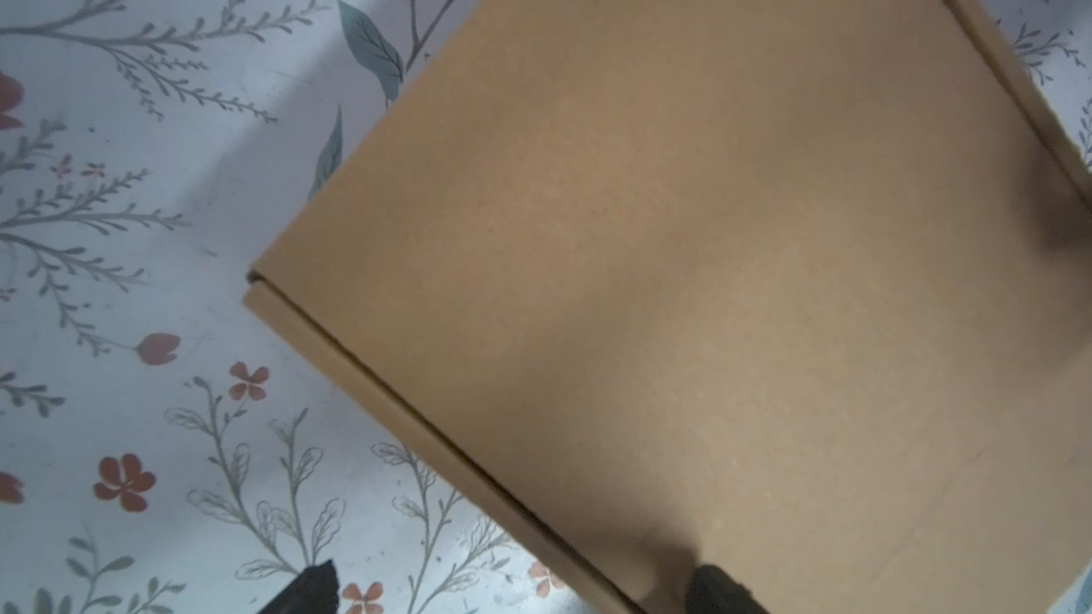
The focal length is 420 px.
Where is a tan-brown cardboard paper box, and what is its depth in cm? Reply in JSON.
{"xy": [699, 263], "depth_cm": 9.5}
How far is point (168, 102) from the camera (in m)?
0.12
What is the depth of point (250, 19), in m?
0.12
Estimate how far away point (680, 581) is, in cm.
9.7
